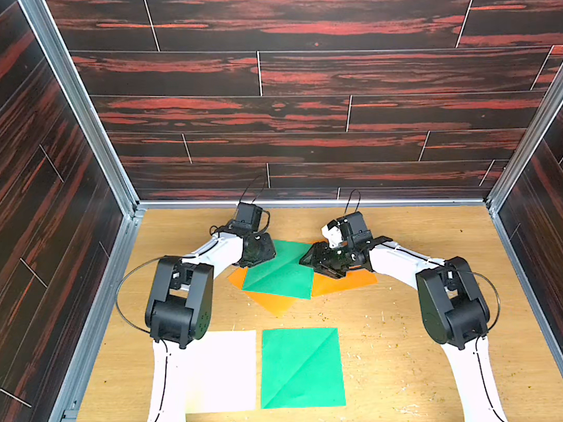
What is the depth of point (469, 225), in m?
1.186
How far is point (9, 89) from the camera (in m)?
0.761
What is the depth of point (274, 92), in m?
0.951
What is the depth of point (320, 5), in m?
0.794
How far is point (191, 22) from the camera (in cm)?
82.5
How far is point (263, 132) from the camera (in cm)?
104.5
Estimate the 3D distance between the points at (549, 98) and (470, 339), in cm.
70.2
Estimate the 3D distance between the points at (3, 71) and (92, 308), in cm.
60.1
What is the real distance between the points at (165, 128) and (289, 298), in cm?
57.5
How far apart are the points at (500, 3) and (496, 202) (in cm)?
62.2
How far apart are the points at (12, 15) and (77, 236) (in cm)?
48.9
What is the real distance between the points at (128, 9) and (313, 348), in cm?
85.8
